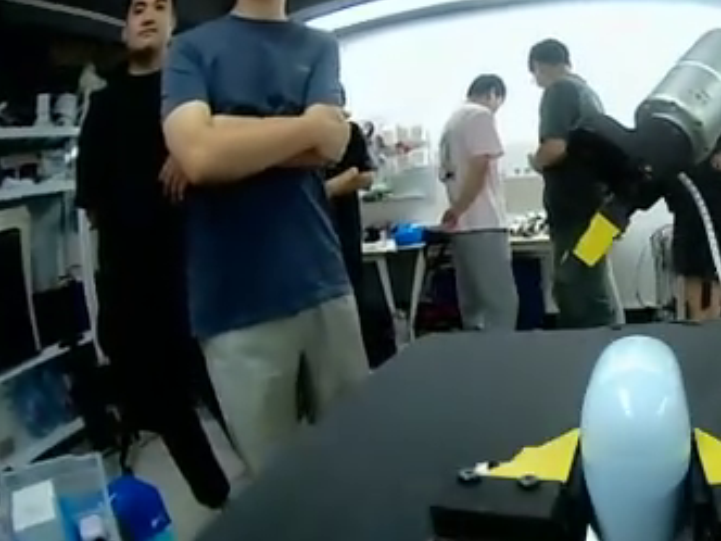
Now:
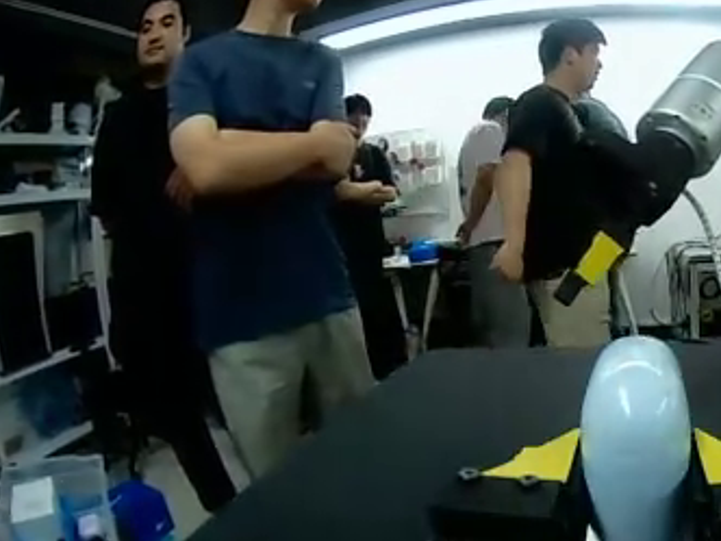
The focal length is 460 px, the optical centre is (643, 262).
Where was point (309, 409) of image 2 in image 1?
[305, 398]
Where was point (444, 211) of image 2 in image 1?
[429, 195]
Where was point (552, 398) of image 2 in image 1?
[550, 384]
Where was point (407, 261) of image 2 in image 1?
[393, 246]
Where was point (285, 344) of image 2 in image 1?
[280, 332]
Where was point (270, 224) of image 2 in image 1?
[262, 212]
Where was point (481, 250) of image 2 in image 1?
[471, 235]
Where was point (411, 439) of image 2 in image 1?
[413, 428]
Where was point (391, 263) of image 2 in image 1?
[377, 248]
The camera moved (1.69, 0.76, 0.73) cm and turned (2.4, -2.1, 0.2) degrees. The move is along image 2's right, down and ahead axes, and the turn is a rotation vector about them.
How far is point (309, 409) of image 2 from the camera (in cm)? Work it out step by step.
In image 1: (305, 398)
Lens distortion: too large to triangulate
Estimated depth ≈ 72.7 cm
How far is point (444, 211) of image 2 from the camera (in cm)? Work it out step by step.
In image 1: (429, 195)
Lens distortion: too large to triangulate
Estimated depth ≈ 307.2 cm
